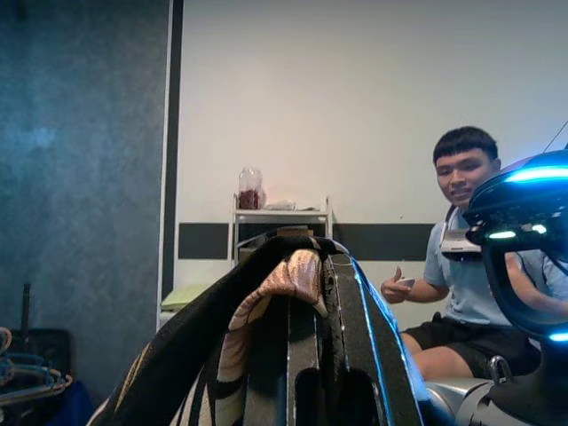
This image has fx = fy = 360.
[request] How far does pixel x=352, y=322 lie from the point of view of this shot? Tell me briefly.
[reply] Looks like 7 cm.
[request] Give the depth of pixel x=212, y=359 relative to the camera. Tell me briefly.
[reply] Close to 8 cm.
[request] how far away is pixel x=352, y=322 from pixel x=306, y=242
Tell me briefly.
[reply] 3 cm or so.
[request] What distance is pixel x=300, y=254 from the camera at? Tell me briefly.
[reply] 9 cm or so.
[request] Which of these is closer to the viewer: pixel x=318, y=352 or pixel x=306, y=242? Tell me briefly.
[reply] Should be pixel x=318, y=352.
